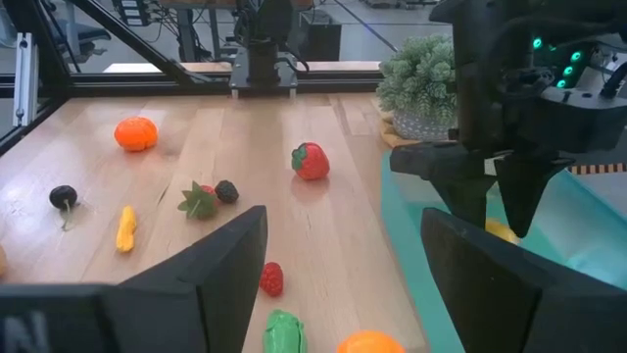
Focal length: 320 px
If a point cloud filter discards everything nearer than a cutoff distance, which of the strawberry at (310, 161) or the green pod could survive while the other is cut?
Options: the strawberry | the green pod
the strawberry
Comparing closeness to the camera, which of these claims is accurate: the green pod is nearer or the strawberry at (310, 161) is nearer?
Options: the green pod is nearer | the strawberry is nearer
the green pod is nearer
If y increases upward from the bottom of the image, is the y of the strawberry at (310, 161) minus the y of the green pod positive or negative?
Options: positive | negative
positive
